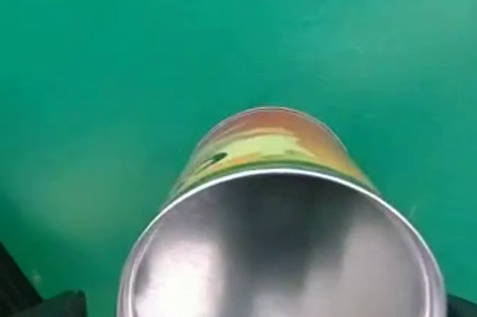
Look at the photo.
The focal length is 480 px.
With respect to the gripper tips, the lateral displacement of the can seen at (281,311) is 0.4 centimeters to the right.
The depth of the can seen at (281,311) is 9.7 centimeters.
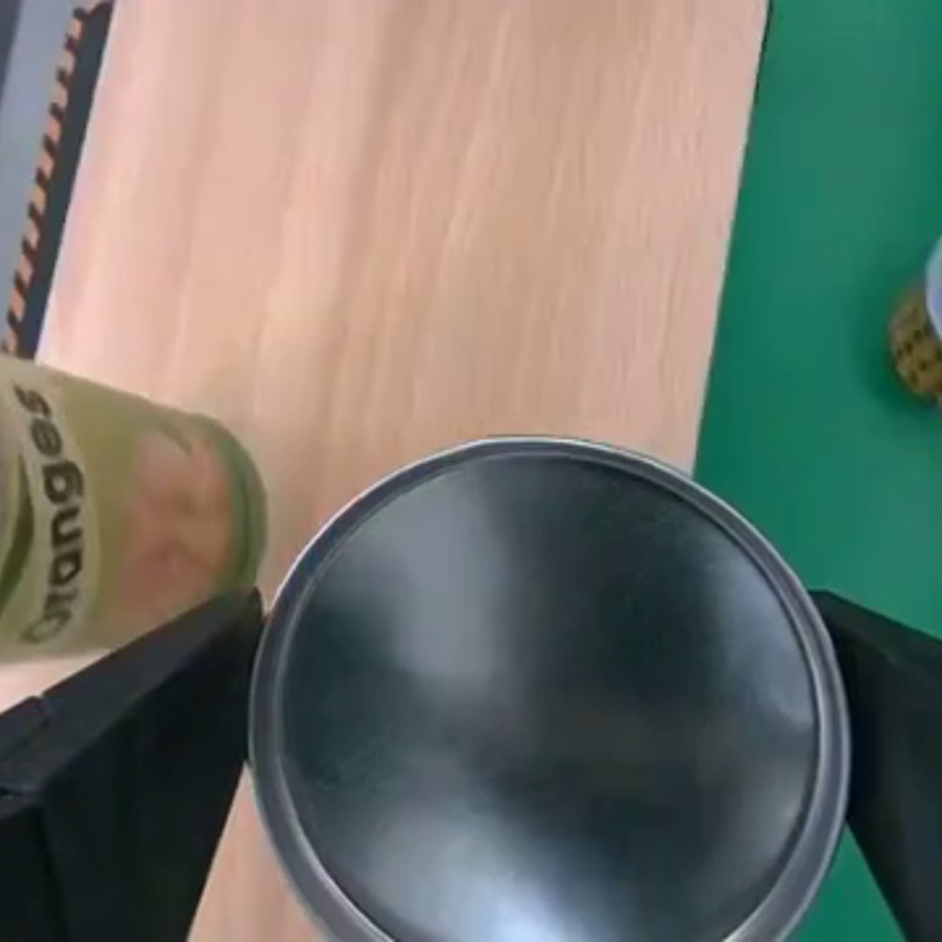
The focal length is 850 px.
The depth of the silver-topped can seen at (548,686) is 9.6 centimeters.
